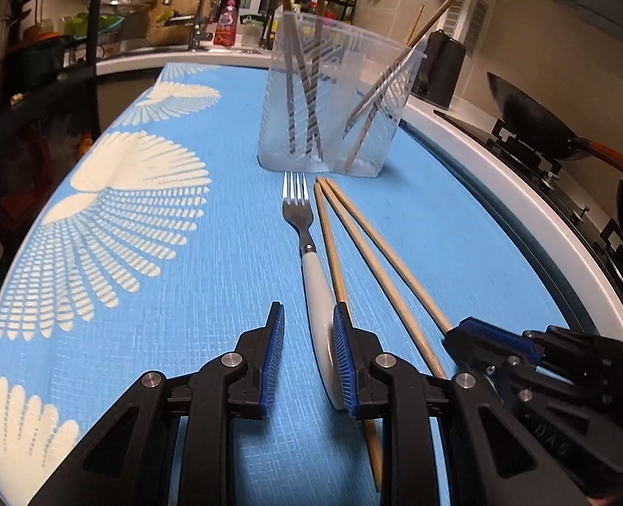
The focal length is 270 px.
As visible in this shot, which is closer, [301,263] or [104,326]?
[104,326]

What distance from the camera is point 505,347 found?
10.7 cm

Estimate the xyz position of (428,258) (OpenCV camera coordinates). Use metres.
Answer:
(0.100, 0.005, 0.213)

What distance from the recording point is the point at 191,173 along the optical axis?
0.725 ft

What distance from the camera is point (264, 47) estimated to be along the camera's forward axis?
948 millimetres

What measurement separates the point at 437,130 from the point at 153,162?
0.470 meters

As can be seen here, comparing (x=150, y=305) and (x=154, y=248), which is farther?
(x=154, y=248)

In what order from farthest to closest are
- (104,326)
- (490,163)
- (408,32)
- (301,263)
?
1. (408,32)
2. (490,163)
3. (301,263)
4. (104,326)

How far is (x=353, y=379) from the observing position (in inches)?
2.96

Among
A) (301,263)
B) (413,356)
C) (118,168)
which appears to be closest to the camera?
(413,356)

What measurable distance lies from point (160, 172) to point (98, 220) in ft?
0.263

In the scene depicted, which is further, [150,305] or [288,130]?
[288,130]

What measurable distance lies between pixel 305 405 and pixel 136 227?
0.162 metres

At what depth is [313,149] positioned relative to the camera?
25.4 centimetres

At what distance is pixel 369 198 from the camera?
0.257 m

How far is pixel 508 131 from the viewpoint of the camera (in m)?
0.519

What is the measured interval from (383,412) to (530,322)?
22.5cm

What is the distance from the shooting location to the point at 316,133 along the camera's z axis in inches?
9.56

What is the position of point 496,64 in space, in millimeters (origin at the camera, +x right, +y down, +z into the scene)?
(754, -751, 674)

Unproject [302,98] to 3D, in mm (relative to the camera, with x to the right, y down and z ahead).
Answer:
(-8, -141, 214)

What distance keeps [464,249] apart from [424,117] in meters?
0.353

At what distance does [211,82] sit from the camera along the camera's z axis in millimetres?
454

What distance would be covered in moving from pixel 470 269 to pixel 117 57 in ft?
4.645
